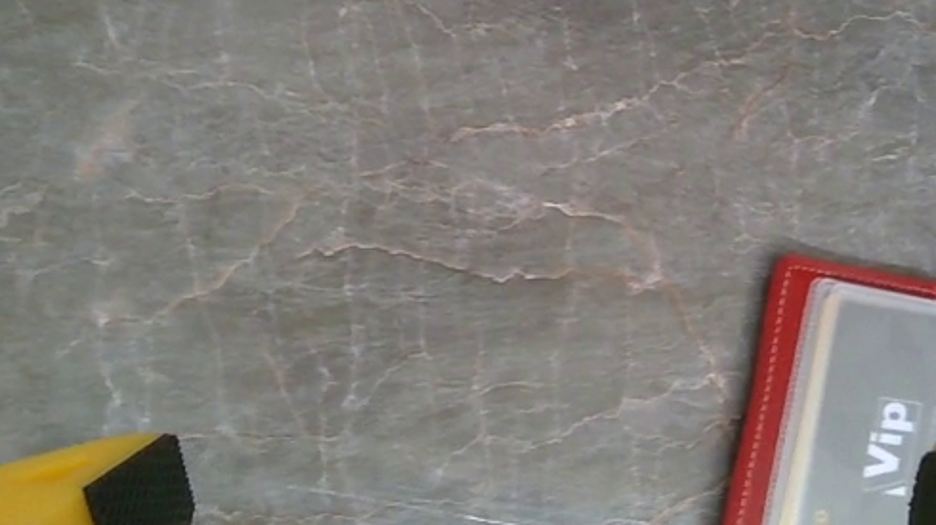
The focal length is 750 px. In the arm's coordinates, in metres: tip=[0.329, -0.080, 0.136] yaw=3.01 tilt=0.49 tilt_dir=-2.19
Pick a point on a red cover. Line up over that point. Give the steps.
Red cover: at (793, 277)
Going straight down, the gripper lands at: (449, 308)
Offset right in the image: about 0.103 m
Offset up in the image: about 0.005 m
Image right, in the arm's axes = (cos(yaw), sin(yaw)) = (cos(3.01), sin(3.01)) = (-0.991, 0.131)
Image up, in the arm's axes = (-sin(yaw), cos(yaw)) = (-0.131, -0.991)
Move = offset right * image right + offset up * image up = 0.103 * (-0.991, 0.131) + 0.005 * (-0.131, -0.991) = (-0.103, 0.009) m
Goal = tip + move = (0.329, -0.080) + (-0.103, 0.009) = (0.226, -0.071) m
Distance to move = sqrt((-0.103)^2 + 0.009^2) = 0.103 m
Lined up already (within 0.02 m)? 0.103 >= 0.02, so no
